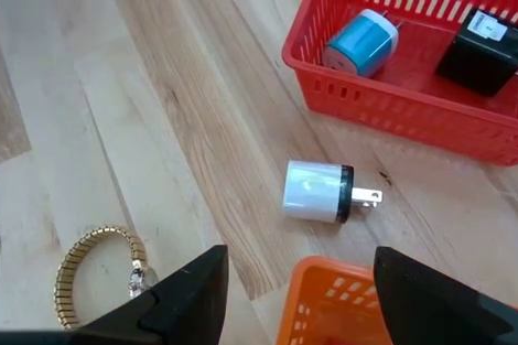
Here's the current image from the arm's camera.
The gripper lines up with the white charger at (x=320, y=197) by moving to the right.
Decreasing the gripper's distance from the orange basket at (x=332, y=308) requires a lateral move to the right.
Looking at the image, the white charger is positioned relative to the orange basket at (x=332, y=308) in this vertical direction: up.
